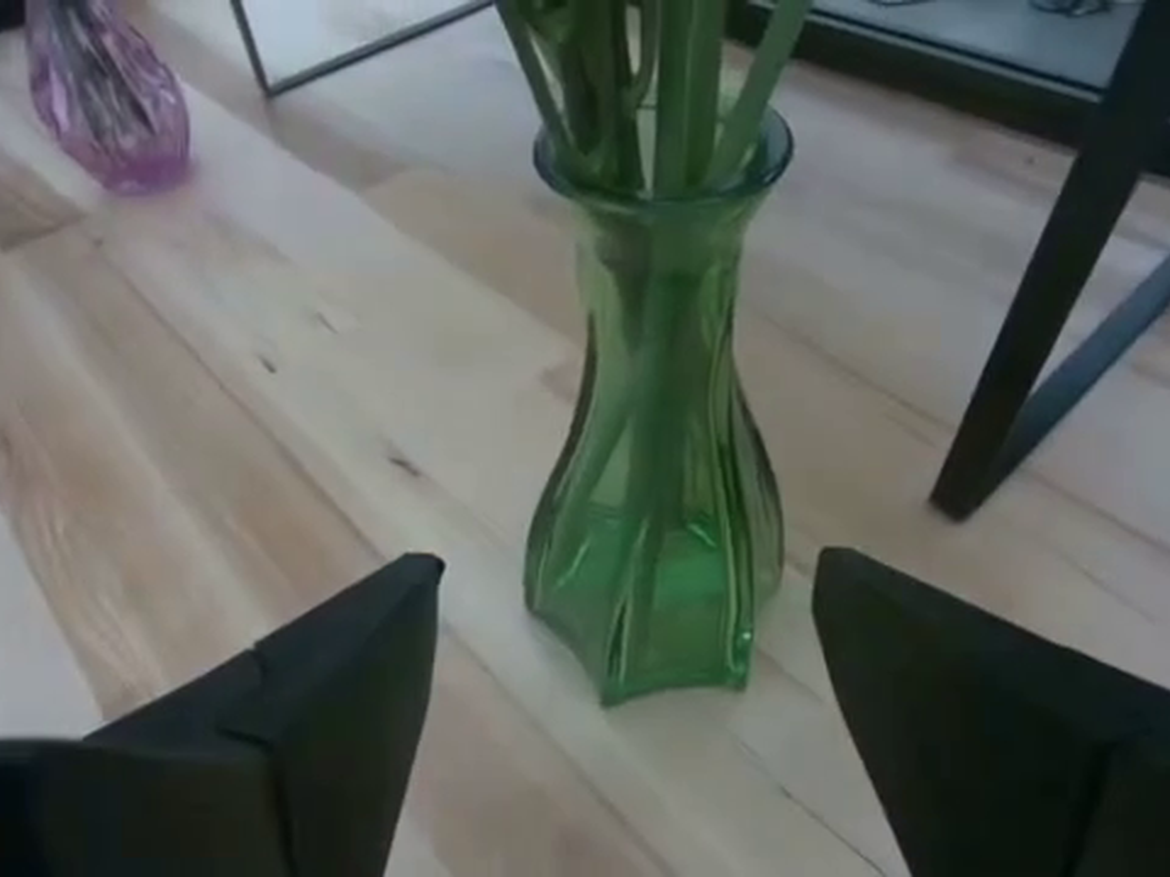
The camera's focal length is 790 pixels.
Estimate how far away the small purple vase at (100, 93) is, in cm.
34.3
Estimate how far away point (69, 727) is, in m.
0.197
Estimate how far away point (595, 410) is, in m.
0.150
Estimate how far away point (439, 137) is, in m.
0.380
